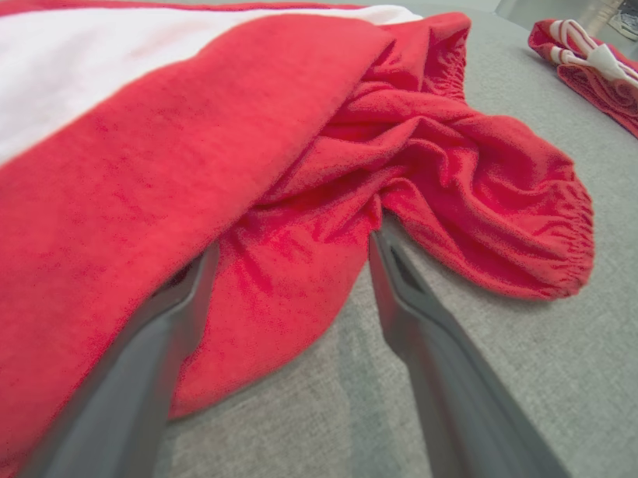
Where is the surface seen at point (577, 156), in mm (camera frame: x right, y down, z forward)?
(168, -54, 259)

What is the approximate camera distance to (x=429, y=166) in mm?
141

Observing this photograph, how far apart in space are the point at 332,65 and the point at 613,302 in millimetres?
163

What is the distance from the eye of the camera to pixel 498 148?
14.2 centimetres

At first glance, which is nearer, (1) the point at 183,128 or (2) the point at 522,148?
(1) the point at 183,128

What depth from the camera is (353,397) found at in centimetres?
11.0

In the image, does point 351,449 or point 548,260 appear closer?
point 351,449

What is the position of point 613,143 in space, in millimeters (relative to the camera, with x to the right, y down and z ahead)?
(224, -73, 303)

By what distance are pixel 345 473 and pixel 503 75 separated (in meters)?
0.331

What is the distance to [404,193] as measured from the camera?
0.466ft

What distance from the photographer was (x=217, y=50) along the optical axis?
0.101m

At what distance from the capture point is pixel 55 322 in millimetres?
71

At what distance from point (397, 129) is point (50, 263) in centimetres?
10.7

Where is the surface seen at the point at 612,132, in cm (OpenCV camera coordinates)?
(23.6, -8.6, 31.9)

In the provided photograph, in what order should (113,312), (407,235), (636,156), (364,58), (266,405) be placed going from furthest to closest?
(636,156)
(407,235)
(364,58)
(266,405)
(113,312)

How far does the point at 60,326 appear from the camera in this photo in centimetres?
7.1

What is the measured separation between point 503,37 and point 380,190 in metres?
0.380

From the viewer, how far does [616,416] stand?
143 mm

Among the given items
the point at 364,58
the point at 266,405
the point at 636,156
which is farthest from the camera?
the point at 636,156

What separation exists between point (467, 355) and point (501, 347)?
0.081 meters

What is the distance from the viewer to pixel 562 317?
161mm

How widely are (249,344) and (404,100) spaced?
9.4 centimetres

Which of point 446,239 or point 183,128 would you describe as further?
point 446,239
